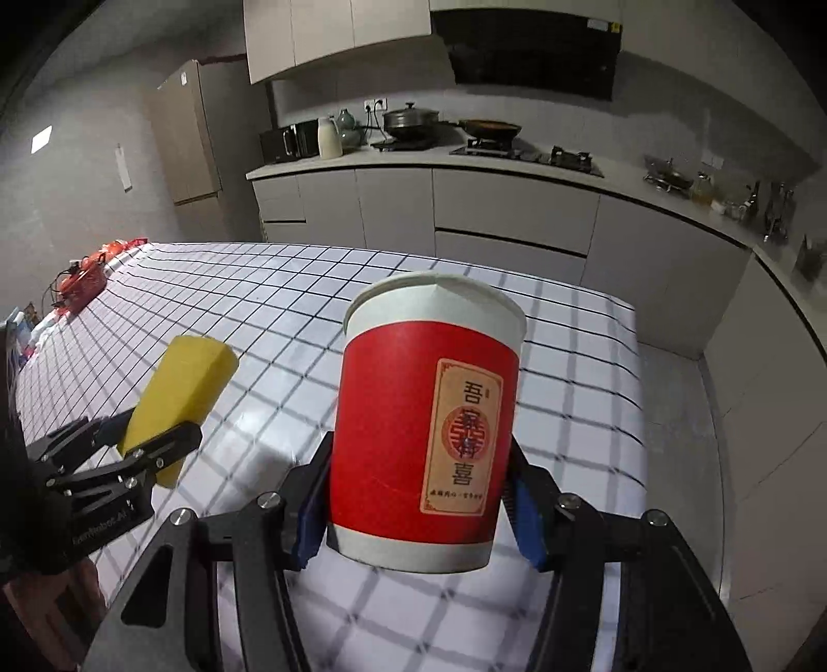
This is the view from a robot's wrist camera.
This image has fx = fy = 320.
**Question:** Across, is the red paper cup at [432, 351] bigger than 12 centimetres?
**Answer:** No

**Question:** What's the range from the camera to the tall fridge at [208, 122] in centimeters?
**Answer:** Around 126.7 centimetres

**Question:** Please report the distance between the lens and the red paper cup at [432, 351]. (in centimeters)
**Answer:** Around 8.4 centimetres

